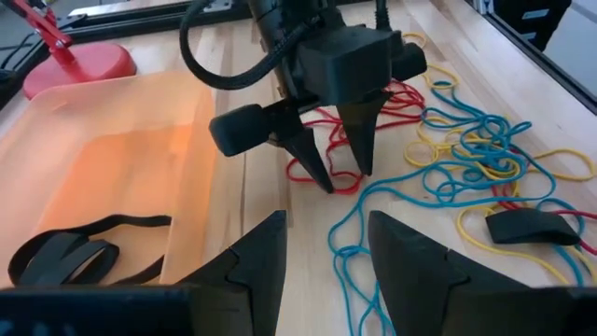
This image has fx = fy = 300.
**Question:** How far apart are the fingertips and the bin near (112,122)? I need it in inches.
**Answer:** 13.6

